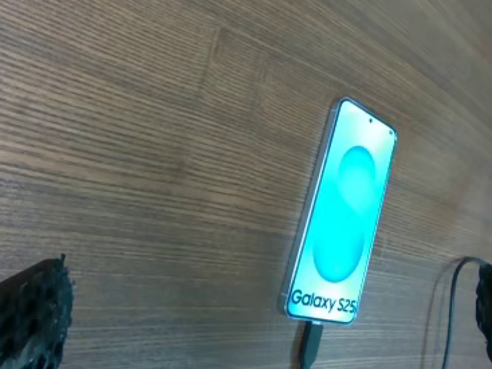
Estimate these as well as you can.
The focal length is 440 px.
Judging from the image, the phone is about 146 millimeters long.
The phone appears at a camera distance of 304 millimeters.
